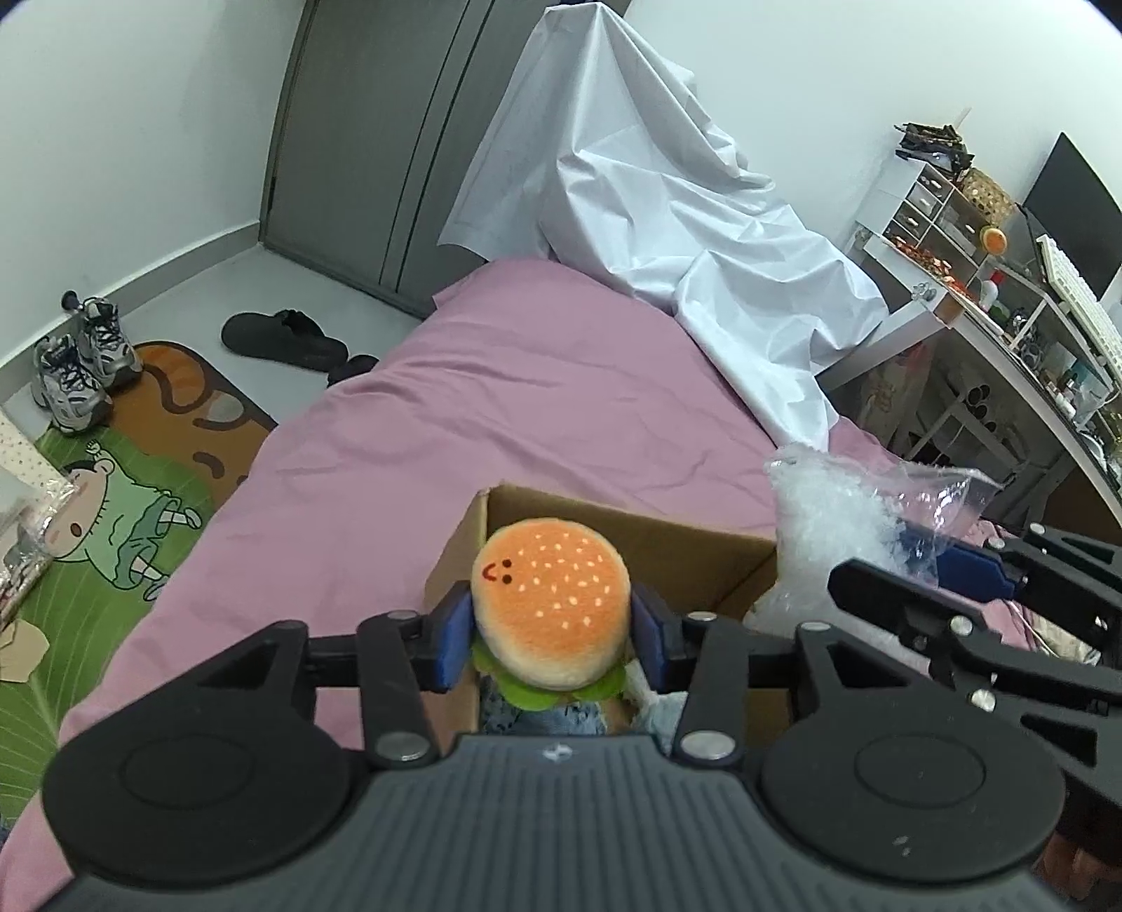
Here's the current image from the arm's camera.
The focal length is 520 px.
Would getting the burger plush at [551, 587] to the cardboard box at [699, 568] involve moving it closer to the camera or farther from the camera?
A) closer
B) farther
B) farther
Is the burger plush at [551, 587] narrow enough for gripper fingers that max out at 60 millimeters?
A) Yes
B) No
A) Yes
